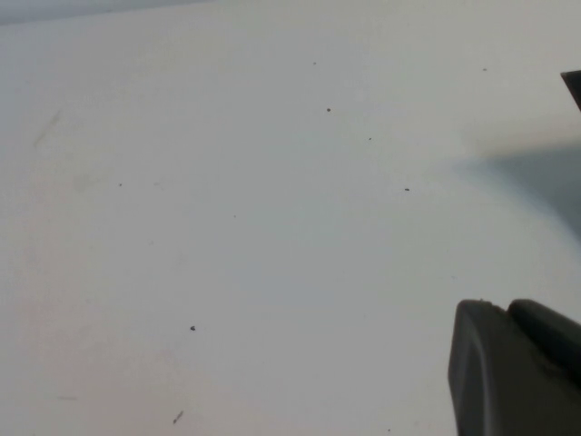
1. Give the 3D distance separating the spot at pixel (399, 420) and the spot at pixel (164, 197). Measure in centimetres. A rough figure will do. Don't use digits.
twenty centimetres
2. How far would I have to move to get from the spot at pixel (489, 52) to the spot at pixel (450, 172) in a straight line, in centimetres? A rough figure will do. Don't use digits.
nineteen centimetres
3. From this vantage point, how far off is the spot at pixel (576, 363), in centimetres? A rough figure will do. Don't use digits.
eight centimetres
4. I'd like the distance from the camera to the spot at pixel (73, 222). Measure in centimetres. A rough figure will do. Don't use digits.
thirty-four centimetres
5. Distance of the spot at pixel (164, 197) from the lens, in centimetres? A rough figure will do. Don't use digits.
thirty-five centimetres
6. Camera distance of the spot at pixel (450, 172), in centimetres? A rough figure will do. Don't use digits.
thirty-six centimetres
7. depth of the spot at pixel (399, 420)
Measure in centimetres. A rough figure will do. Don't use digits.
twenty-three centimetres
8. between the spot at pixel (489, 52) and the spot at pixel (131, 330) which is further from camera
the spot at pixel (489, 52)
